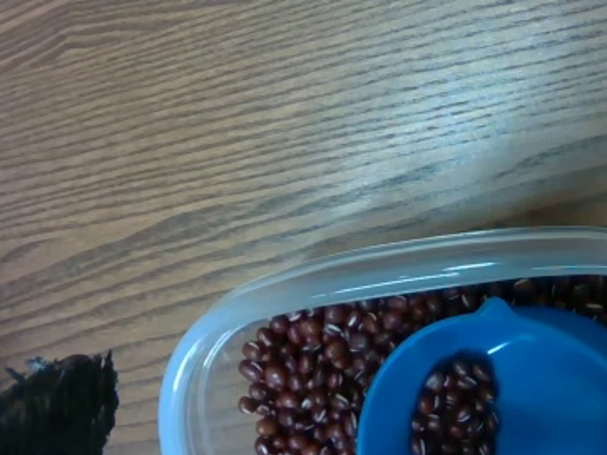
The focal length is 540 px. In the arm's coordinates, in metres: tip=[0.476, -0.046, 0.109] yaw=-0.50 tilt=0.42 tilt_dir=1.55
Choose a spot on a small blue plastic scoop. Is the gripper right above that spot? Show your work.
Small blue plastic scoop: pixel (524, 373)
Where the gripper would land: (434, 286)
Offset right in the picture ≈ 0.027 m
Offset up in the picture ≈ -0.029 m
Picture right, in the arm's axes = (cos(yaw), sin(yaw)) = (cos(-0.50), sin(-0.50)) = (0.878, -0.479)
Picture up, in the arm's axes = (-sin(yaw), cos(yaw)) = (0.479, 0.878)
Move = offset right * picture right + offset up * picture up = 0.027 * (0.878, -0.479) + (-0.029) * (0.479, 0.878) = (0.010, -0.038) m
New position = tip + move = (0.476, -0.046) + (0.010, -0.038) = (0.486, -0.084) m
Distance to move = sqrt(0.010^2 + (-0.038)^2) = 0.039 m
Lined up (within 0.02 m)? 0.039 >= 0.02, so no
